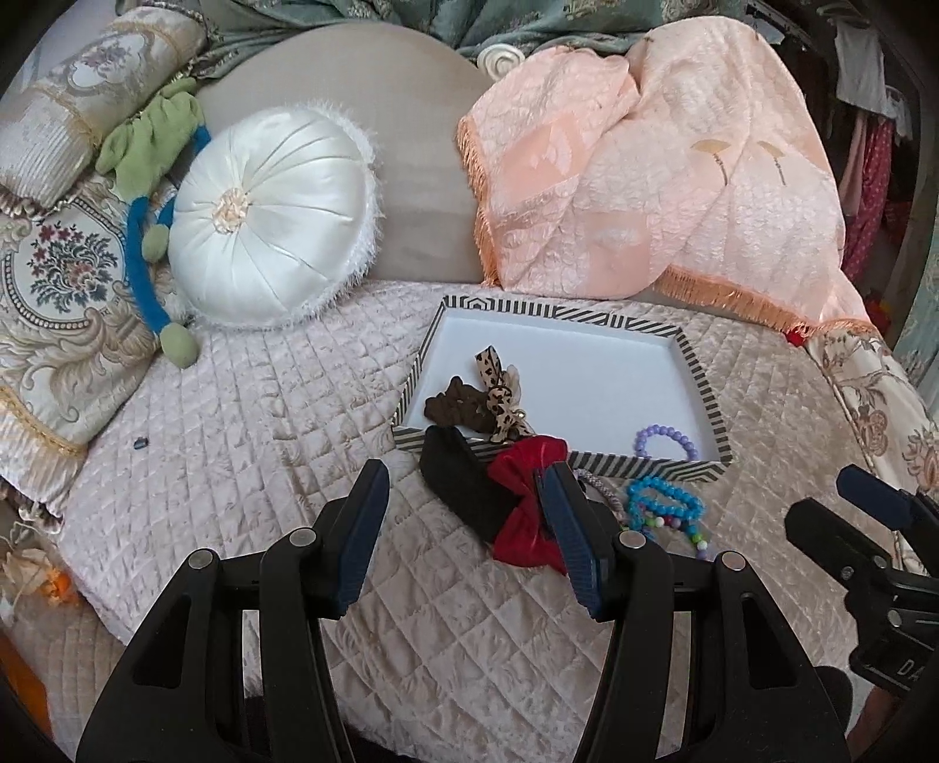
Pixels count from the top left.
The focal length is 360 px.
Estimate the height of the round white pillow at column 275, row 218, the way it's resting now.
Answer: 29.8 centimeters
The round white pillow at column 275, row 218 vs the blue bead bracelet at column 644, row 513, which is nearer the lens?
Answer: The blue bead bracelet
